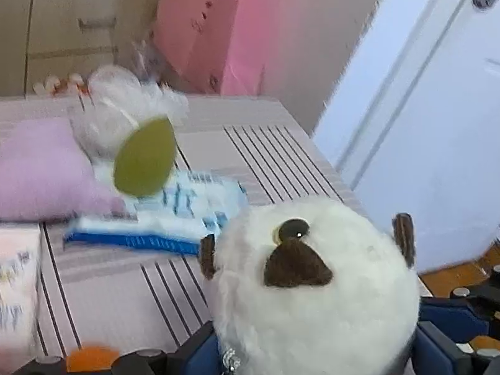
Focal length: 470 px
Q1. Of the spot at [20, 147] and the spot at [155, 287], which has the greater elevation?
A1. spot at [20, 147]

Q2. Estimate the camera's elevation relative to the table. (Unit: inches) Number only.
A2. 9.3

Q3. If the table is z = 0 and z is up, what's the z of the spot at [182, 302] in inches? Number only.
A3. 0.0

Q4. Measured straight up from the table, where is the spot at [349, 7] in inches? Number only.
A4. 3.2

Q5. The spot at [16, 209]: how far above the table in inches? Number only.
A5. 1.0

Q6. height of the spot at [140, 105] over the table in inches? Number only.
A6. 2.1

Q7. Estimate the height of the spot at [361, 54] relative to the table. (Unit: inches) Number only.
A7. 1.2

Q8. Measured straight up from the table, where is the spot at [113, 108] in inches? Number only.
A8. 2.0

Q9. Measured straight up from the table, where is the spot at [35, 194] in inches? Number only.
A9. 1.2

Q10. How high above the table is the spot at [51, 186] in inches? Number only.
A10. 1.3

